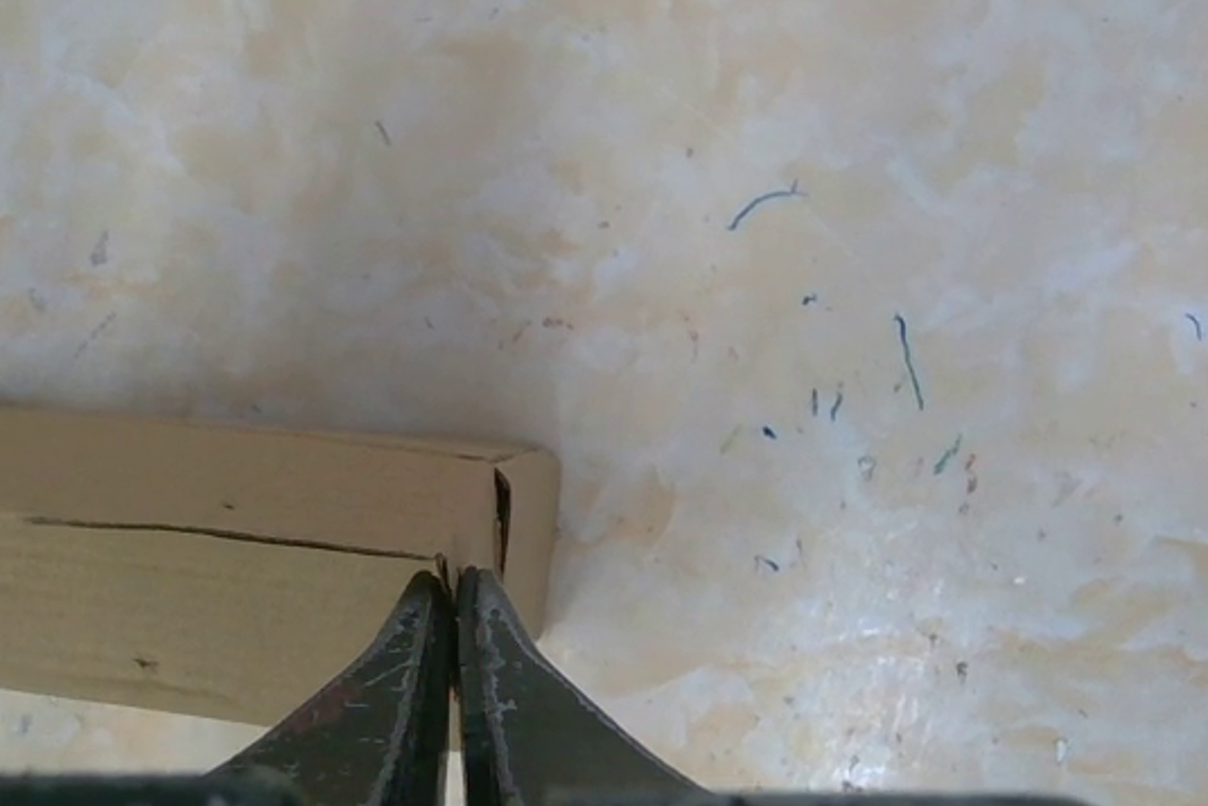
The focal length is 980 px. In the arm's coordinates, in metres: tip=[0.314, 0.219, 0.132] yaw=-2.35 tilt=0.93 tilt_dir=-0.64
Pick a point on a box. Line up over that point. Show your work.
Box: at (161, 563)
Where the gripper would land: (541, 552)
Offset right in the image ≈ -0.062 m
Offset up in the image ≈ 0.001 m
Image right, in the arm's axes = (cos(yaw), sin(yaw)) = (cos(-2.35), sin(-2.35)) = (-0.703, -0.711)
Image up, in the arm's axes = (-sin(yaw), cos(yaw)) = (0.711, -0.703)
Move = offset right * image right + offset up * image up = -0.062 * (-0.703, -0.711) + 0.001 * (0.711, -0.703) = (0.044, 0.043) m
Goal = tip + move = (0.314, 0.219) + (0.044, 0.043) = (0.358, 0.262) m
Distance to move = sqrt(0.044^2 + 0.043^2) = 0.062 m
Lined up before the move (within 0.02 m)? 0.062 >= 0.02, so no
